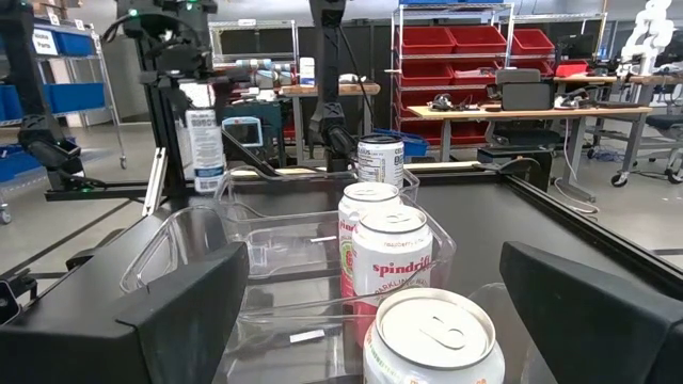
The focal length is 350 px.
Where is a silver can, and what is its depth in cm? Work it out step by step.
Pixel: (380, 148)
Endpoints: (358, 160), (403, 162)
Size in the image = sqrt((403 - 358)**2 + (162 - 160)**2) = 45 px
Physical size ~ 5.6 cm
Depth = focal length * physical size / size in the image = 350 * 5.6 / 45 = 43.6 cm
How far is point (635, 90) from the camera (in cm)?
262.5
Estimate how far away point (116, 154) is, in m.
3.574
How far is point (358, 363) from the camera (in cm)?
30.0
